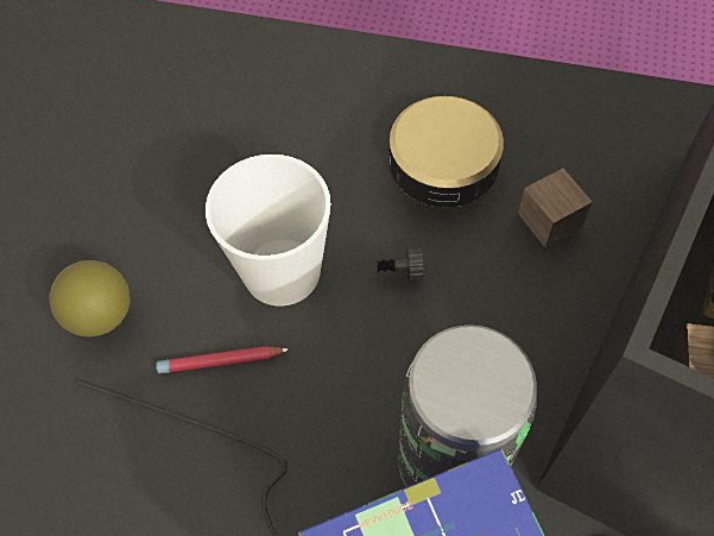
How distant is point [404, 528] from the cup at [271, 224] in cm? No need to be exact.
29 centimetres
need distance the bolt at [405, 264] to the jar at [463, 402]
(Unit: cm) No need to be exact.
20 centimetres
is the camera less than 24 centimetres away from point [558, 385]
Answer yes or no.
No
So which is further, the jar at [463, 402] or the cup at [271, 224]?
The cup
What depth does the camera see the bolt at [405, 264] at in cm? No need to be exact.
60 centimetres
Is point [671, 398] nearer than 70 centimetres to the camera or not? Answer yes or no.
Yes
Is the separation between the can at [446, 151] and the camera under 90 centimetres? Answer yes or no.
Yes
